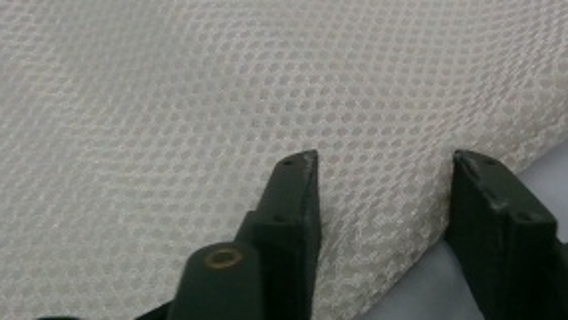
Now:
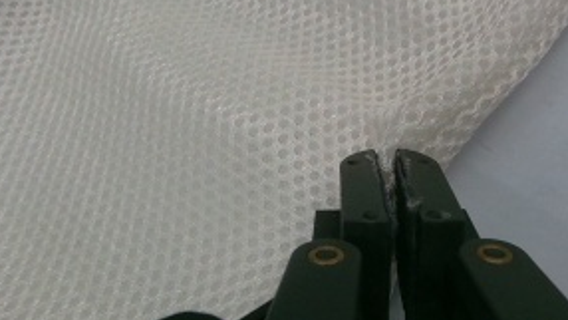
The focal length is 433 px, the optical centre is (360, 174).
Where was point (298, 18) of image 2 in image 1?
out of view
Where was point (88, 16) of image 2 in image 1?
out of view
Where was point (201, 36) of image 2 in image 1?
out of view
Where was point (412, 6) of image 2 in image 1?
out of view
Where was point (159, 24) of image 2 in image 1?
out of view
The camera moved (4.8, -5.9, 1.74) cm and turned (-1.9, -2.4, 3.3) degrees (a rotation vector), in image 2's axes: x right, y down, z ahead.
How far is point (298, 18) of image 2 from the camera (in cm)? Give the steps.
Same point in image 1: out of view, so can't triangulate
Estimated depth ≈ 14.6 cm
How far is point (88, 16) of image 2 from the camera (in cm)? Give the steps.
Same point in image 1: out of view, so can't triangulate
Estimated depth ≈ 16.6 cm
